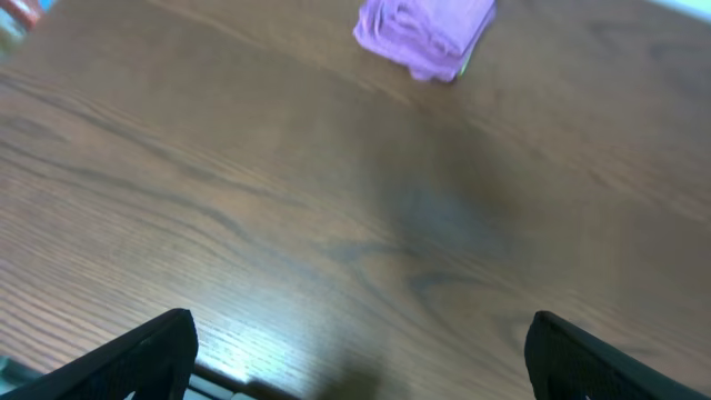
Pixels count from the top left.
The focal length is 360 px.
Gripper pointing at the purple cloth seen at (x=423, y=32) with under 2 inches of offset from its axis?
no

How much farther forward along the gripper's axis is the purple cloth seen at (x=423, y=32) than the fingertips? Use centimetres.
around 43.2 centimetres

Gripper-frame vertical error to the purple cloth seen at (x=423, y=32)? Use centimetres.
6.3 centimetres up

